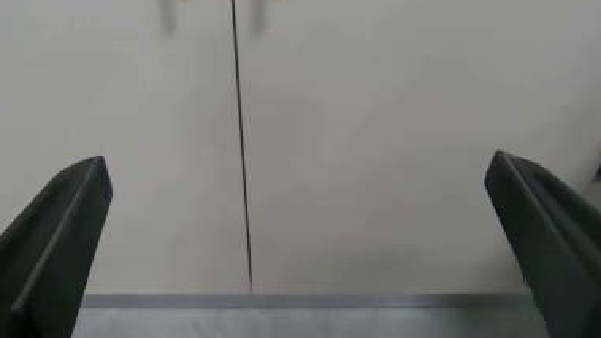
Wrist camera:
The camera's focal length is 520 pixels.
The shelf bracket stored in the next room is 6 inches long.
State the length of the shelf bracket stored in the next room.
6 inches
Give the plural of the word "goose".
Geese
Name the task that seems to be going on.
Possibly approaching a cabinet to open it
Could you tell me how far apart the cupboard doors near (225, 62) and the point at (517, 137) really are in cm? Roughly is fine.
About 33 centimetres.
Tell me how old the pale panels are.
I can't tell the age of the panels from a photo.
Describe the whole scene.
Two dark gripper fingers reach in from the left and right edges of the view. Behind them is a plain, pale surface split by a thin, dark, nearly vertical seam, like a pair of closed cabinet doors. A grey strip runs along the bottom, and two blurry shadows show near the top.
